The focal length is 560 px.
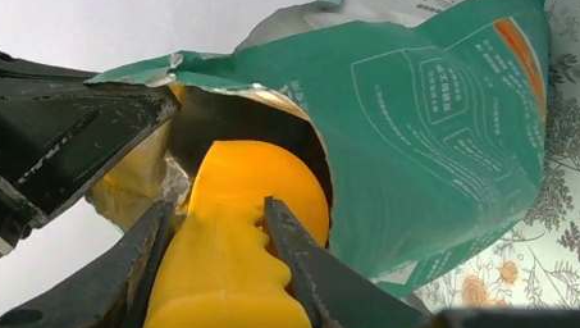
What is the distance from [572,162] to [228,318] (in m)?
0.408

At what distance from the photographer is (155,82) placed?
231mm

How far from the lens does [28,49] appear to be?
2.233 feet

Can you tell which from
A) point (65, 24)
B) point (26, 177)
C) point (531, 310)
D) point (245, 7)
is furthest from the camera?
point (245, 7)

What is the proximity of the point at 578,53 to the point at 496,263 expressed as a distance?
189 mm

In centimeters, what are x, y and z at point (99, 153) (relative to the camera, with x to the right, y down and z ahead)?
(-8.7, -0.5, 24.3)

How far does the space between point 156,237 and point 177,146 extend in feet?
0.525

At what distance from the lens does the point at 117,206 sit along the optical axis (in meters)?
0.275

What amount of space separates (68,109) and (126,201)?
0.063m

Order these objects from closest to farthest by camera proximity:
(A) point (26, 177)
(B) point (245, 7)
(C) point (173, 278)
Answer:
1. (C) point (173, 278)
2. (A) point (26, 177)
3. (B) point (245, 7)

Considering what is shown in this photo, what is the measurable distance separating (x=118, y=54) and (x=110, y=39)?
0.88 inches

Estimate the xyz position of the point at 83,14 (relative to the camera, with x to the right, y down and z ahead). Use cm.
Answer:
(-26.9, -19.4, 68.6)

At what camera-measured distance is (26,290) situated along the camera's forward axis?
0.788 meters

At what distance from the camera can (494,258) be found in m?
0.507

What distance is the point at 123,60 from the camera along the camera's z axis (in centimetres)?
71.8

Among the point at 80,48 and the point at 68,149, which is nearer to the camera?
the point at 68,149

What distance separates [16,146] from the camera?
23.4 cm

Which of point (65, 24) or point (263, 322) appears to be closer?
point (263, 322)

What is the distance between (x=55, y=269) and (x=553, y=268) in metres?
0.648

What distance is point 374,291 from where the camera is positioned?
0.287 feet

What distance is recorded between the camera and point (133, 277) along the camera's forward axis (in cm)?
9.1

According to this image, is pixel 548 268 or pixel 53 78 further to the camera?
pixel 548 268

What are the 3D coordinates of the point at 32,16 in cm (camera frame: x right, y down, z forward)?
(-33.2, -19.0, 67.0)
